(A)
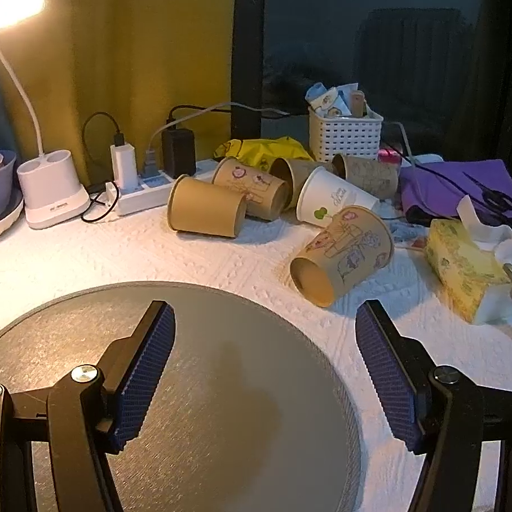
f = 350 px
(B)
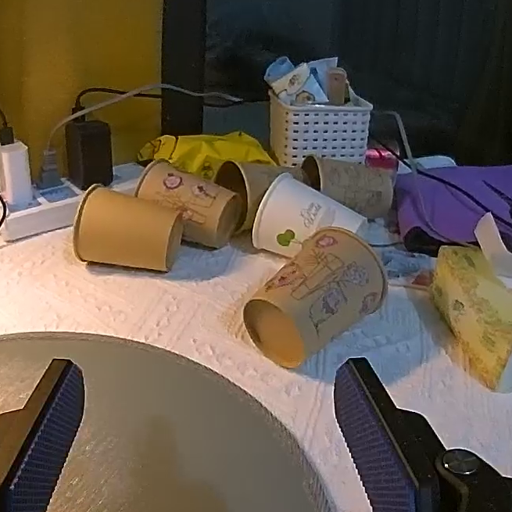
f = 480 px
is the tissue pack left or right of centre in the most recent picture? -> right
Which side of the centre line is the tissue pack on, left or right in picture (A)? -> right
